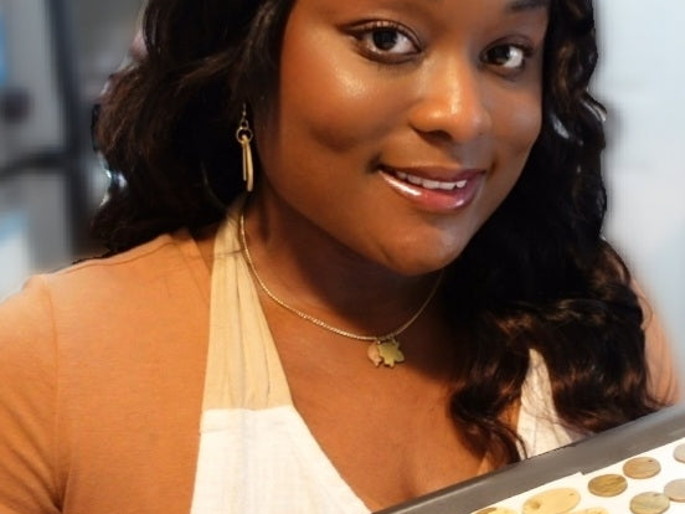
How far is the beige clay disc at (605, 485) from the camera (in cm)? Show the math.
Edges: (587, 486), (627, 484)
True size ≈ 2.0 cm
Size in the image = √((627 - 587)² + (486 - 484)²) = 40 px
Focal length ≈ 1050 px
Distance = focal length × true size / size in the image = 1050 × 2.0 / 40 = 52.5 cm
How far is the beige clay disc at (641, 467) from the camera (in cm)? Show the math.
Edges: (622, 467), (660, 467)
True size ≈ 2.0 cm
Size in the image = 660 - 622 = 38 px
Distance = focal length × true size / size in the image = 1050 × 2.0 / 38 = 55.3 cm
